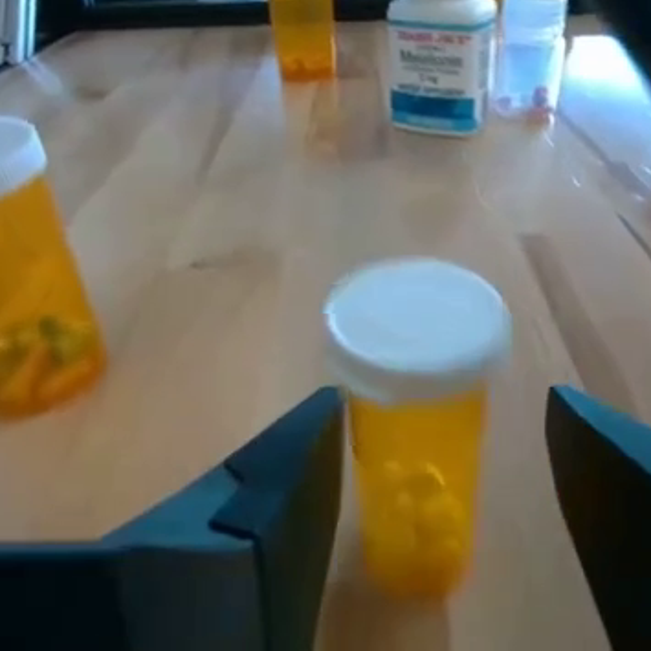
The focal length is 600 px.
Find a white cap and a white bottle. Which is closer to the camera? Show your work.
White cap: at (417, 314), depth ≈ 8.7 cm
White bottle: at (441, 21), depth ≈ 27.3 cm
Comparison: 8.7 < 27.3
Closer to the camera: white cap
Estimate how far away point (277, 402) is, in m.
0.162
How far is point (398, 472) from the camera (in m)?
0.095
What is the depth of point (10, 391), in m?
0.149
